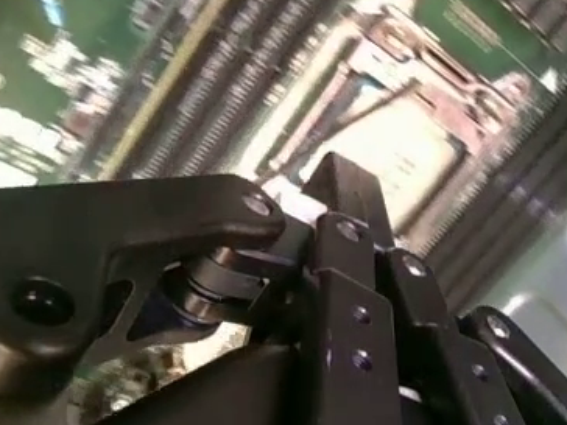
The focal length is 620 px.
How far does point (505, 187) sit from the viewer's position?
22.5 centimetres

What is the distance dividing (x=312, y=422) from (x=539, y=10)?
168 mm

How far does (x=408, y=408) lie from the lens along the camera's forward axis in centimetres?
8.7

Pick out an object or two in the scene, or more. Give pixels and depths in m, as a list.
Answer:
- cpu (413, 156): 0.203 m

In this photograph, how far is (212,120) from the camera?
0.189 metres

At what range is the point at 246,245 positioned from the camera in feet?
0.341

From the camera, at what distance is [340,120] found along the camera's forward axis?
19.4cm

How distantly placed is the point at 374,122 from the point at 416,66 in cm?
2.2

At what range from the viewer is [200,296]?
0.105 metres

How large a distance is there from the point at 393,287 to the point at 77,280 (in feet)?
0.191

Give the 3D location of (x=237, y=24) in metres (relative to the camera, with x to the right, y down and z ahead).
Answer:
(-0.013, -0.054, 0.176)

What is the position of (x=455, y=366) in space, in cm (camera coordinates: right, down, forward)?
(2.5, 2.2, 8.8)

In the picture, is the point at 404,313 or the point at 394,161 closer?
the point at 404,313

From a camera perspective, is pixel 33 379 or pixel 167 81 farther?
pixel 167 81

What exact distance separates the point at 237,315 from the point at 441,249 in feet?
0.464

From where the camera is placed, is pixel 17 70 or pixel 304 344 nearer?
pixel 304 344

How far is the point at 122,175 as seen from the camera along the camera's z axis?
19.3cm

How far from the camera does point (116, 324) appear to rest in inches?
3.72
